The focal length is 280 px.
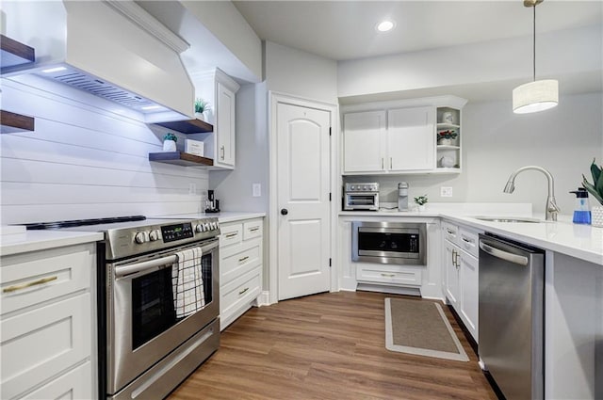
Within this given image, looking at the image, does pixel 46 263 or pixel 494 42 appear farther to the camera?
pixel 494 42

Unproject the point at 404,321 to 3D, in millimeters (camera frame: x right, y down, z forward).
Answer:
(880, 1037, 2352)

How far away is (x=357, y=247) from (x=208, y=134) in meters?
1.97

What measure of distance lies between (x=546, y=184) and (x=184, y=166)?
4.01m

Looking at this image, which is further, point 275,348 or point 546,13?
point 546,13

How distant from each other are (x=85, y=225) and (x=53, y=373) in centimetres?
81

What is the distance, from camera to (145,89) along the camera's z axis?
5.50 ft

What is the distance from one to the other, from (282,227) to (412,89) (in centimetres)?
203

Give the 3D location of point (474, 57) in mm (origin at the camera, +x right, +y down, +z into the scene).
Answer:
(1756, -1445, 2799)

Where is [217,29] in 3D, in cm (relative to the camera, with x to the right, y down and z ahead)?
(-61, -124, 201)

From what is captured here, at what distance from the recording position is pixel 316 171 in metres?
3.04

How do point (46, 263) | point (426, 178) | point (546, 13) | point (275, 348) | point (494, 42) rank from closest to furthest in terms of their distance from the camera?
point (46, 263)
point (275, 348)
point (546, 13)
point (494, 42)
point (426, 178)

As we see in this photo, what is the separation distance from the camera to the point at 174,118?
2078 mm

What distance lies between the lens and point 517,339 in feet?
4.07

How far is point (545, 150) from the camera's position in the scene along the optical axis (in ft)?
10.5

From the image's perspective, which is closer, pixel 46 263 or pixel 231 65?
pixel 46 263

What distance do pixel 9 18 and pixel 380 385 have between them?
267 centimetres

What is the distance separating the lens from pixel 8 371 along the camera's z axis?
872 mm

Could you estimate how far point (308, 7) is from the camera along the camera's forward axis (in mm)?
2266

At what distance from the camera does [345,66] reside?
3.17m

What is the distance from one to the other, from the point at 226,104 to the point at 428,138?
2284 mm

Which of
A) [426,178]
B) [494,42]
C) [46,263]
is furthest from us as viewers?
[426,178]

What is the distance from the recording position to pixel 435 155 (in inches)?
126
